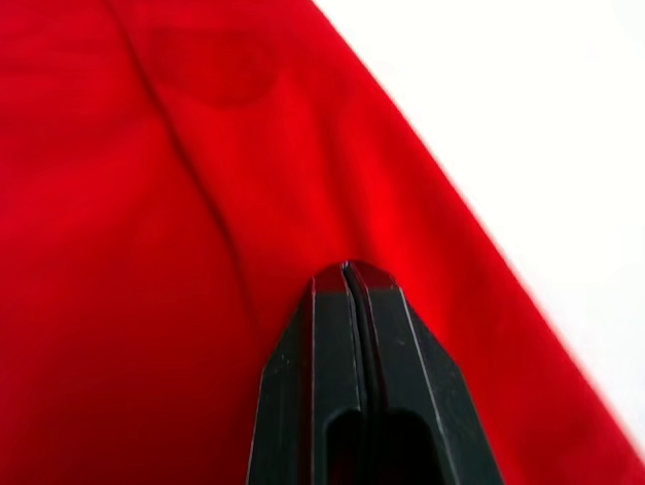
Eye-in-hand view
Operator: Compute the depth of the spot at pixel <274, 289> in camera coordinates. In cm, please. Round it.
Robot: 9
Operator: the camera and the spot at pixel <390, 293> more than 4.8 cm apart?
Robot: Yep
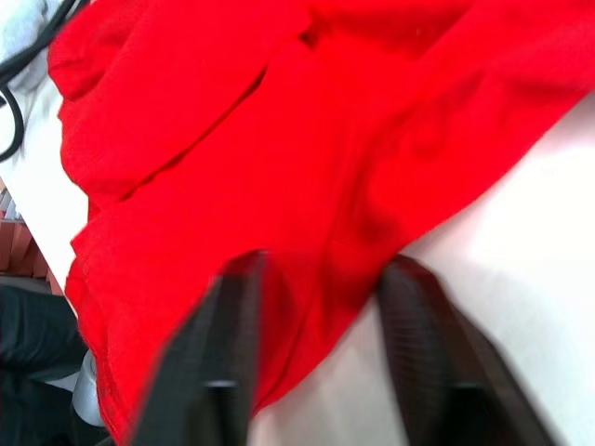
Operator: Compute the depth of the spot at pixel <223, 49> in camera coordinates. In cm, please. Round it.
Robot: 13
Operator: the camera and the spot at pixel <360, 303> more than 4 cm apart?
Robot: Yep
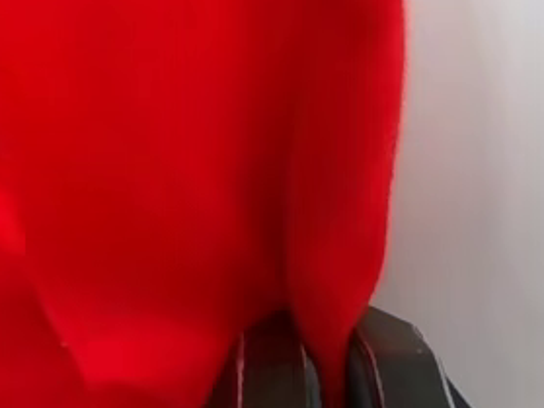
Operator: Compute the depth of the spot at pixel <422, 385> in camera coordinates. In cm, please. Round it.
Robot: 7
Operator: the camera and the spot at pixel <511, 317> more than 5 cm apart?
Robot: Yep
